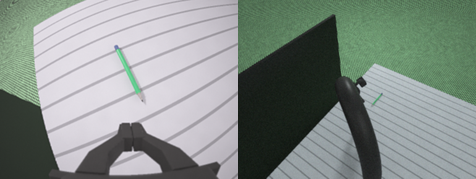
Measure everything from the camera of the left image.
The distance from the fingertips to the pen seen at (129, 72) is 11 centimetres.
